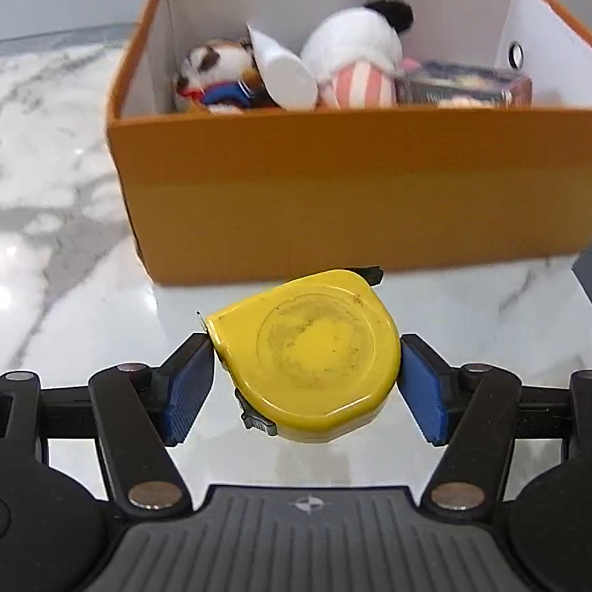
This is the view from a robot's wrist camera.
Looking at a transparency of this image from the side where it reads correctly, is the black ear to the left or right? Right
Suppose the picture is spun 180°: on which side of the black ear does the white tube land, right or left? Right
Cropping in from just one edge, from which edge, bottom or top, would the black ear survive longer than the yellow tape measure? Bottom
In a camera coordinate system whose z axis points into the scene, would the white tube sit at a higher z than the yellow tape measure? Yes
In a y-up frame laid over the photo, is the y component of the offset vector from the white tube toward the yellow tape measure positive or negative? Negative
